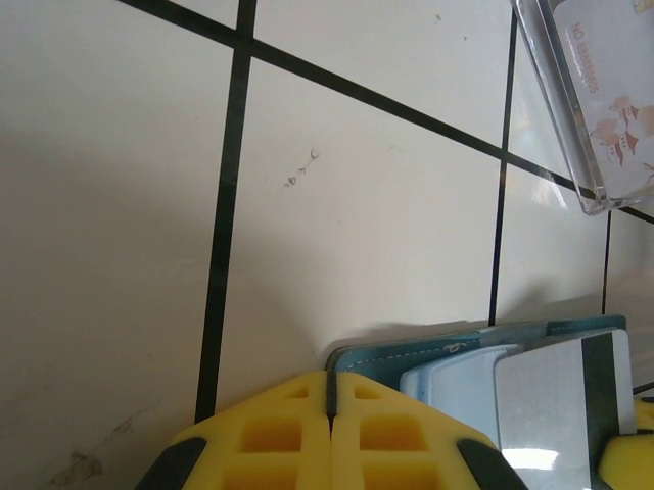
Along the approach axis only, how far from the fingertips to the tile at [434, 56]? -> Looks like 2.4 inches.
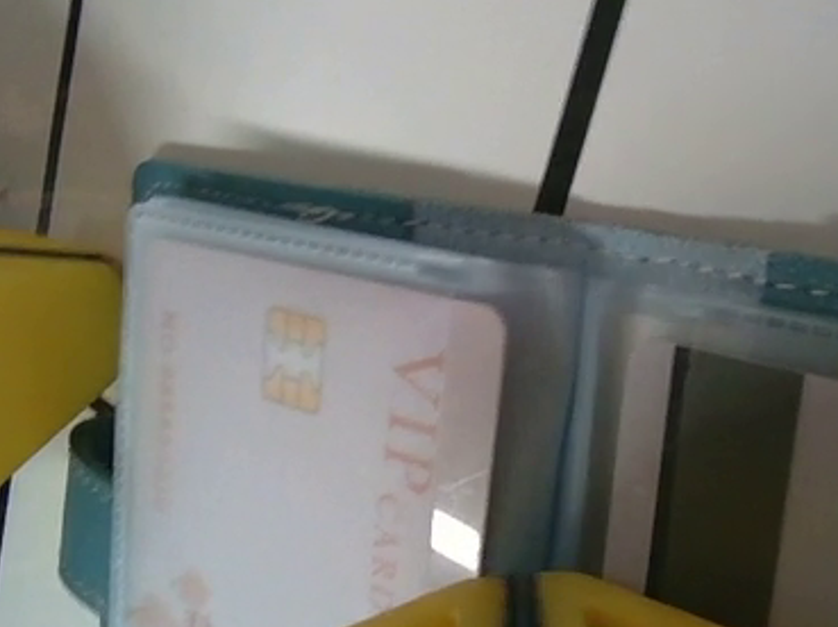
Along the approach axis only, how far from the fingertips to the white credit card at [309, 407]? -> Looks like 0.7 inches.
